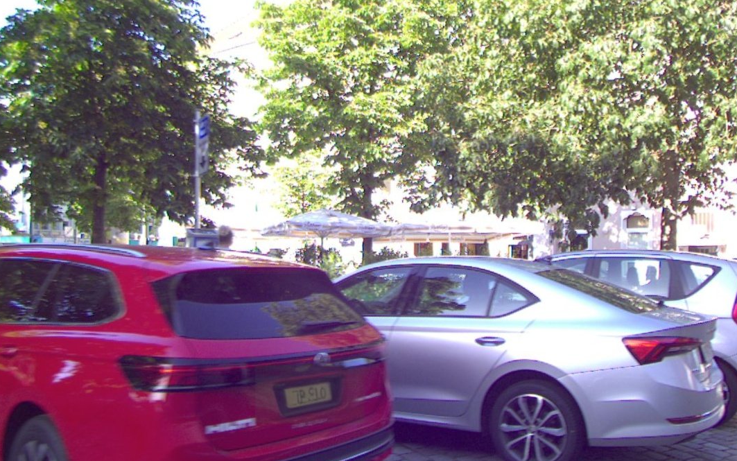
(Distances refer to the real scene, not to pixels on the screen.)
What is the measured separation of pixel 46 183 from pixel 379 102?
889 centimetres

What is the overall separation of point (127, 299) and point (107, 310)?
210 mm

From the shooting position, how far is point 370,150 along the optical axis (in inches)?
716

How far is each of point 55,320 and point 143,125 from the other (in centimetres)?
1143

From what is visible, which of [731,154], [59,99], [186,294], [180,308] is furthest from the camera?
[59,99]

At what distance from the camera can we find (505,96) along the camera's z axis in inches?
405

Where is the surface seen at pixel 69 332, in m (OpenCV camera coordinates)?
(-1.39, 0.46, 3.16)

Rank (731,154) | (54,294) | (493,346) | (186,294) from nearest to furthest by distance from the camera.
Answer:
(186,294) → (54,294) → (493,346) → (731,154)

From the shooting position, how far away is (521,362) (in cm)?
481

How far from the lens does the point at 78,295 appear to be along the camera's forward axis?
3.35m

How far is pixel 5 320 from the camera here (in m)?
3.61

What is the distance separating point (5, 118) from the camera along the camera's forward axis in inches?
473

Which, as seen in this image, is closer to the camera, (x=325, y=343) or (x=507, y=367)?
(x=325, y=343)

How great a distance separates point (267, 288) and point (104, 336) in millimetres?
836

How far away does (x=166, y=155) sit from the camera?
12777 millimetres

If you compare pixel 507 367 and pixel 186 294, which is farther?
pixel 507 367

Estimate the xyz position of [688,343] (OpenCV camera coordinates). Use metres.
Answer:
(2.15, 0.73, 4.60)

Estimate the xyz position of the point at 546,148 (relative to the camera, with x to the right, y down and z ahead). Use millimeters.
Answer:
(2667, -1180, 10325)

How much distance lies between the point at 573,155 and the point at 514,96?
49.4 inches

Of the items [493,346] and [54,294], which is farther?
[493,346]

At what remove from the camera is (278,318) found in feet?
10.7

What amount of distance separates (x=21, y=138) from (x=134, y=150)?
2.17 metres

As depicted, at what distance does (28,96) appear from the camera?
12174mm
